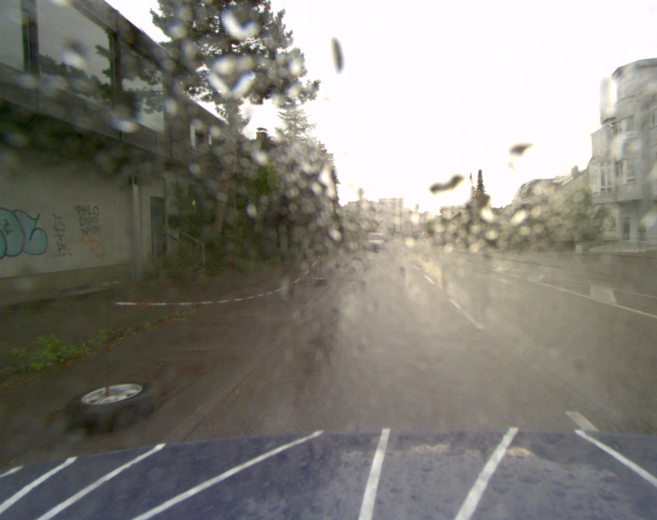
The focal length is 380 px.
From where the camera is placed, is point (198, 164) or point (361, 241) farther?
point (361, 241)

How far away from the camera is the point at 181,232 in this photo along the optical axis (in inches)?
628

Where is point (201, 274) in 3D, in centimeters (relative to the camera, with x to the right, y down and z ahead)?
(-449, 51, 1491)

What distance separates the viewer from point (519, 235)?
35.2 m

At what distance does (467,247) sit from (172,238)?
156 feet

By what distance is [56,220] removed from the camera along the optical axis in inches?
425

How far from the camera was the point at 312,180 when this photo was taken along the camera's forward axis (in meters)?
26.7

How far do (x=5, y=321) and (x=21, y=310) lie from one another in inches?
46.7

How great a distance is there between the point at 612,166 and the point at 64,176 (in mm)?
31753

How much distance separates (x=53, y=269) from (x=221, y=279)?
5.06 m

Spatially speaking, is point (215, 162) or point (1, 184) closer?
point (1, 184)

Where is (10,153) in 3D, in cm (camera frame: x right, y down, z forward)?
(-693, -242, 957)

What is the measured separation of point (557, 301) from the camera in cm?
840

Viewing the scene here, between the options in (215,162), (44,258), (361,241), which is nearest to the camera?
(44,258)

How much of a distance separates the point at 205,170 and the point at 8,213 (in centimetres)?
896

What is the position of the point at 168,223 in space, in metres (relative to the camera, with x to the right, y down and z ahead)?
(-5.81, -1.42, 15.27)

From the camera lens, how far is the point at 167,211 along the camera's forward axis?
1511 cm

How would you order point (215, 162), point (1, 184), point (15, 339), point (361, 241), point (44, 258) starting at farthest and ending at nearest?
point (361, 241) > point (215, 162) > point (44, 258) > point (1, 184) > point (15, 339)

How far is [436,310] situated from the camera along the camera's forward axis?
8373 millimetres

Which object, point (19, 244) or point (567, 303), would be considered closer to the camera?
point (567, 303)

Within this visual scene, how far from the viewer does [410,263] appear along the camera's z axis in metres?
23.2

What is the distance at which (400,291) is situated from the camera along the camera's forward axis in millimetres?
11577

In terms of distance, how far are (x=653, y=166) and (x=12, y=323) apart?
30122mm
